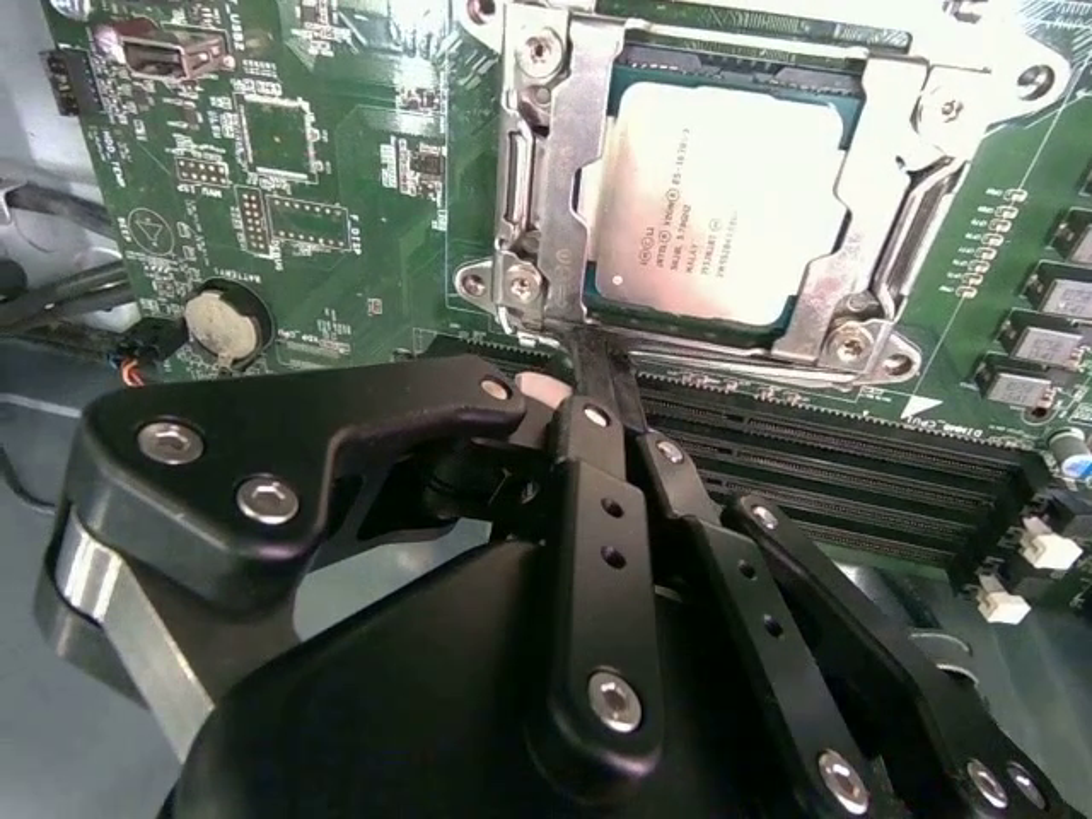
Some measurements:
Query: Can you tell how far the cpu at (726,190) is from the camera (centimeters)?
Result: Maybe 12 cm.
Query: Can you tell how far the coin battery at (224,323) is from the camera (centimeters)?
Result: Maybe 17 cm.
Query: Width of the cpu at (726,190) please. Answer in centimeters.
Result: Around 5 cm across.
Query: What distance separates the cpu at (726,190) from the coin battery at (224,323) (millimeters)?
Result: They're about 127 mm apart.
